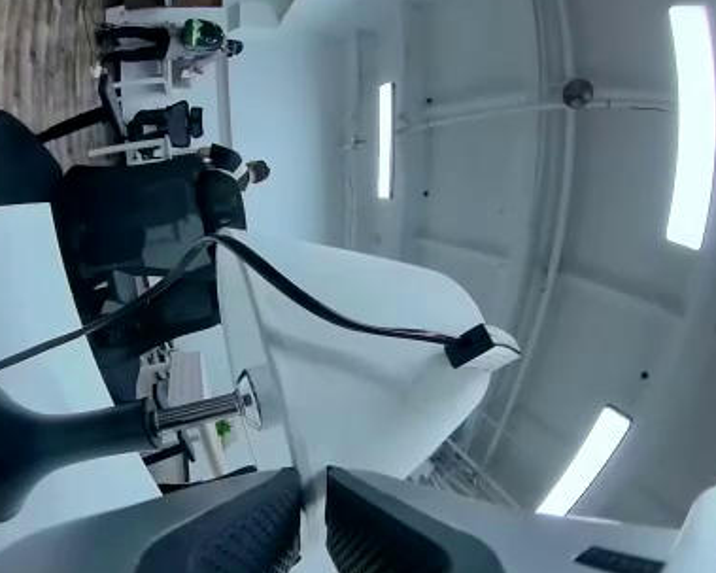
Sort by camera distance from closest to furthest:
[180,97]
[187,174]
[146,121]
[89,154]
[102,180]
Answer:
[102,180], [187,174], [89,154], [146,121], [180,97]

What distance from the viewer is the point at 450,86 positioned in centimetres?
287.0

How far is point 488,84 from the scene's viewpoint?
2513mm

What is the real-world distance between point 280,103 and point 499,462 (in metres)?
5.233

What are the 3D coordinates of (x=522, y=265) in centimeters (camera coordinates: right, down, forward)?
(146.6, -20.9, 246.8)

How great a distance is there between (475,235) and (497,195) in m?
0.465

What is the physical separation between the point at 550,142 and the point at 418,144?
5.092 feet

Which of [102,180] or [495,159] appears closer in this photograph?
[102,180]

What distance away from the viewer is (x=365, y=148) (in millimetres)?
3879

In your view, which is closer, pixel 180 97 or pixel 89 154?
pixel 89 154

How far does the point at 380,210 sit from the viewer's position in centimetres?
391.9

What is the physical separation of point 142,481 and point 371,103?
431.3 centimetres

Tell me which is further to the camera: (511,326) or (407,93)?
(407,93)

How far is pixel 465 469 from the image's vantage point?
2764 mm

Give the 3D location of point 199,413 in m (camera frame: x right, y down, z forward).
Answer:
(-0.104, 0.083, 0.159)

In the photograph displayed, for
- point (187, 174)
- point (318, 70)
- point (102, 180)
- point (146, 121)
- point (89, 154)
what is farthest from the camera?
point (318, 70)

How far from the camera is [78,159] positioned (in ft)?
5.218

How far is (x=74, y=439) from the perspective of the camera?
108 mm

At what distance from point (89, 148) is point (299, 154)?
258.1 centimetres

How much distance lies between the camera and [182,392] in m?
1.645

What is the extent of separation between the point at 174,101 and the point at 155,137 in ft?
2.403

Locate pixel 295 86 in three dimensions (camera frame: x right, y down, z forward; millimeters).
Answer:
(-756, -2774, 3529)

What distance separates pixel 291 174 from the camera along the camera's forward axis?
3.842m
